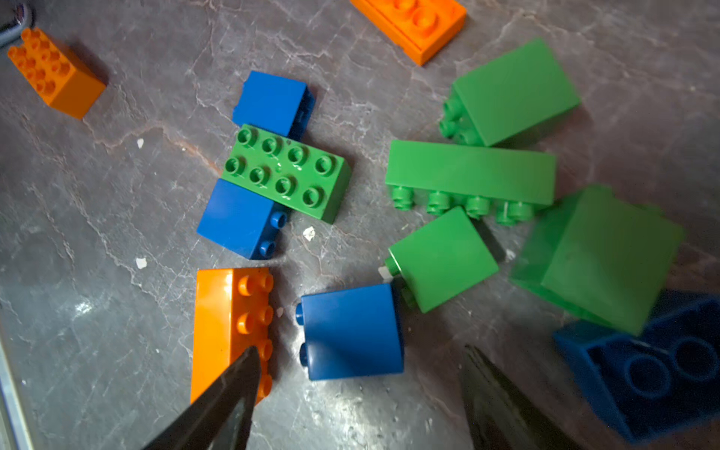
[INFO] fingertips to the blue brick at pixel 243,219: 8.8 cm
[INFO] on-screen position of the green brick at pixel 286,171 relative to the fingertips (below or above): above
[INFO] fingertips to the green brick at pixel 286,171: 9.0 cm
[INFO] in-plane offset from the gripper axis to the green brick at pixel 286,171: 3.4 cm to the left; 4.9 cm up
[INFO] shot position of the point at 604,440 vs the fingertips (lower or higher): lower
